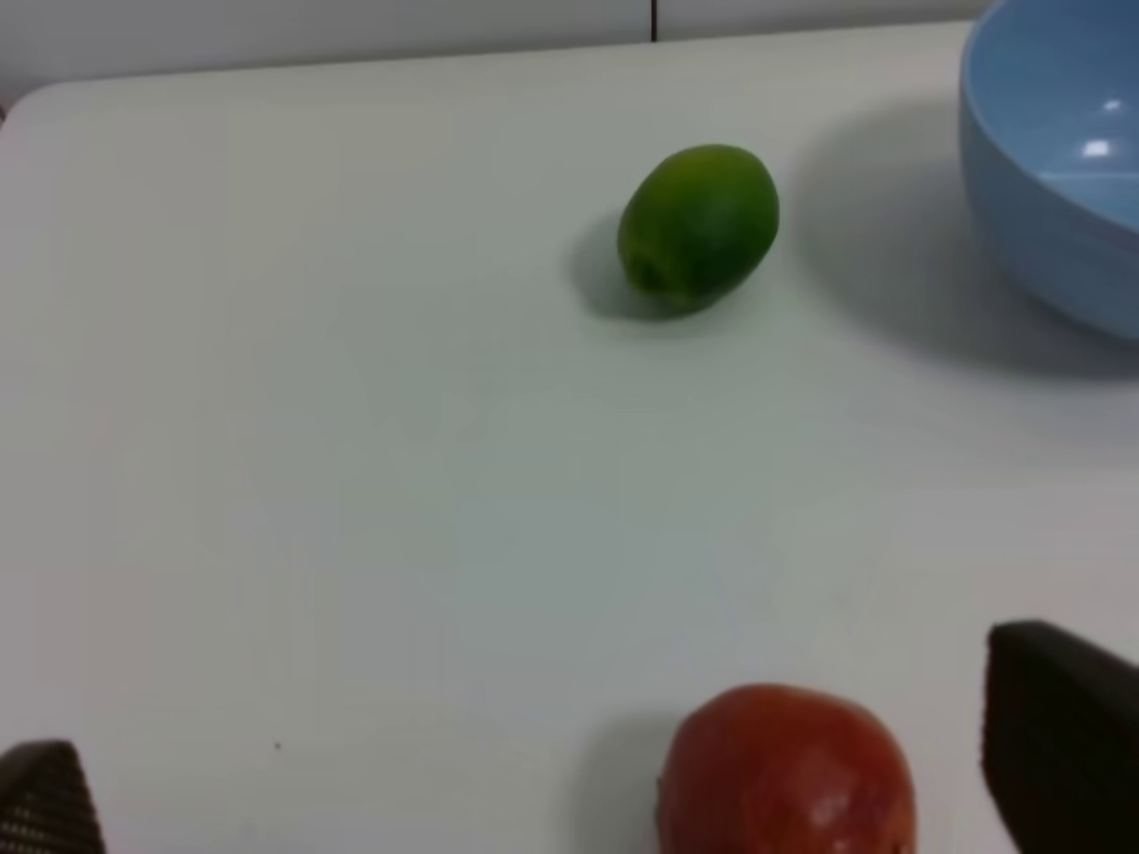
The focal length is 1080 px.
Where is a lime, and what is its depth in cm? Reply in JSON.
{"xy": [702, 217], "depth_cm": 44.2}
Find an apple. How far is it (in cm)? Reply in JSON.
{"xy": [776, 769], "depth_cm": 29.3}
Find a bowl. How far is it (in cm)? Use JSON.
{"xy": [1050, 66], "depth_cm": 48.7}
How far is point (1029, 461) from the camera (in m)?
0.420
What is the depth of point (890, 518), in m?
0.404
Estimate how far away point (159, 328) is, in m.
0.483
